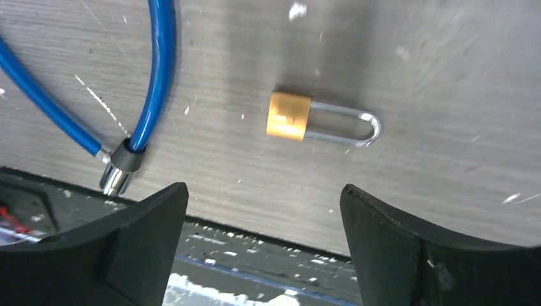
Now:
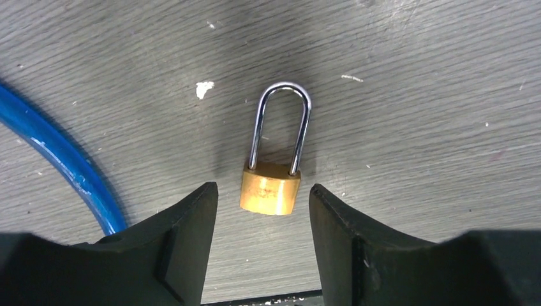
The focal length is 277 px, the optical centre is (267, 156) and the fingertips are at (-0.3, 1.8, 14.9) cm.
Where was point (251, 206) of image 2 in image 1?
[272, 129]
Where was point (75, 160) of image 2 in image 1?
[167, 24]
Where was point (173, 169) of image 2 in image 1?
[233, 67]
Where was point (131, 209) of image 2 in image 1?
[176, 88]
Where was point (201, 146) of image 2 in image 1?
[268, 58]
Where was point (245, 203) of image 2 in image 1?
[269, 124]
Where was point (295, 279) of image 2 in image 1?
[266, 218]
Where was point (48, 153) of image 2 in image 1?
[154, 9]
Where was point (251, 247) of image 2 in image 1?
[249, 169]
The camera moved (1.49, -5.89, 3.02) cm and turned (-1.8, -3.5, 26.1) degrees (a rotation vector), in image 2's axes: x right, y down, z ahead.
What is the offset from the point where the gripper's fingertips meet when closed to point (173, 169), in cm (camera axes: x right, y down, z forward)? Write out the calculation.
Match in image 1: (233, 67)
Lens distortion: small
Corrected for the turn = (233, 67) rotated by (1.8, 3.5, -26.1) degrees = (212, 79)
Disparity in y = 79 - 169 = -90 px
Pixels from centre = 79 - 156 = -77 px
Depth = (focal length · move down - pixels from centre · move ahead) / disparity = (277 · (-5.89) - (-77) · 3.02) / (-90) = (-1631.53 - (-232.54)) / (-90) = -1398.99 / (-90) = 15.5 cm
Right of the camera = (x - centre x) · depth / focal length = (173 - 267) · 15.5 / 277 = -5.3 cm
Down from the camera = (y - centre y) · depth / focal length = (169 - 156) · 15.5 / 277 = 0.7 cm
Offset = (right, down, depth) - fingertips = (-5.3, 0.7, 15.5) - (-0.3, 1.8, 14.9) = (-5.0, -1.1, 0.6) cm
Is that point where the fingertips would close? maybe
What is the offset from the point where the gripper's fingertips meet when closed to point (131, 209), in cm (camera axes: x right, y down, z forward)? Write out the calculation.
Match in image 1: (176, 88)
Lens distortion: small
Corrected for the turn = (176, 88) rotated by (1.8, 3.5, -26.1) degrees = (171, 123)
Disparity in y = 123 - 209 = -86 px
Pixels from centre = 123 - 156 = -33 px
Depth = (focal length · move down - pixels from centre · move ahead) / disparity = (277 · (-5.89) - (-33) · 3.02) / (-86) = (-1631.53 - (-99.66)) / (-86) = -1531.87 / (-86) = 17.8 cm
Right of the camera = (x - centre x) · depth / focal length = (131 - 267) · 17.8 / 277 = -8.7 cm
Down from the camera = (y - centre y) · depth / focal length = (209 - 156) · 17.8 / 277 = 3.4 cm
Offset = (right, down, depth) - fingertips = (-8.7, 3.4, 17.8) - (-0.3, 1.8, 14.9) = (-8.4, 1.6, 2.9) cm
Is that point where the fingertips would close? no
